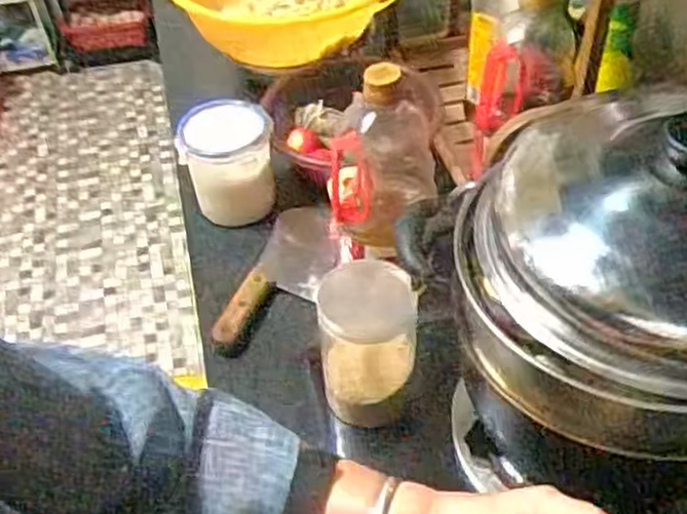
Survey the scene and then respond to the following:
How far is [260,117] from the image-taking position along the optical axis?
2.920 feet

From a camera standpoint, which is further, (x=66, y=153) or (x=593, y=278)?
(x=66, y=153)

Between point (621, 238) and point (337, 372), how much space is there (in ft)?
1.044

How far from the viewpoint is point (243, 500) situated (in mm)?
447

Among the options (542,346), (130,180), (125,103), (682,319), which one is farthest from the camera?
(125,103)

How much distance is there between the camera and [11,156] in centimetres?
224.3

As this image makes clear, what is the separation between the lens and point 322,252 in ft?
2.934

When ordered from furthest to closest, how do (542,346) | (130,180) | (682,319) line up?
1. (130,180)
2. (542,346)
3. (682,319)

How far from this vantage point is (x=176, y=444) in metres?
0.446

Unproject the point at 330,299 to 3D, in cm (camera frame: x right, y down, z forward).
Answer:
(-1.1, 3.5, 64.6)

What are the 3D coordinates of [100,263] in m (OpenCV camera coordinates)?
(-0.619, 0.016, 1.989)

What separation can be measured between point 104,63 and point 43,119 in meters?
0.301

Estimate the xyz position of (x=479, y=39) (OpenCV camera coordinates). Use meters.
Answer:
(0.165, -0.266, 0.953)

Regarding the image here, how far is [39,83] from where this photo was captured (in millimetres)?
2426

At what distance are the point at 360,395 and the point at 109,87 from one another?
2.065m

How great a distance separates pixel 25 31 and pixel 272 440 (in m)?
2.343

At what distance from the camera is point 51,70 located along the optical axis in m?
2.464

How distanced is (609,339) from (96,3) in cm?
230.2

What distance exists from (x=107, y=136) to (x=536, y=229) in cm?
201.2

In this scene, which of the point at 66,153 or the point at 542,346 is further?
the point at 66,153

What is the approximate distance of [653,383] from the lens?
45.3cm

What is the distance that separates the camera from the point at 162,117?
2370mm
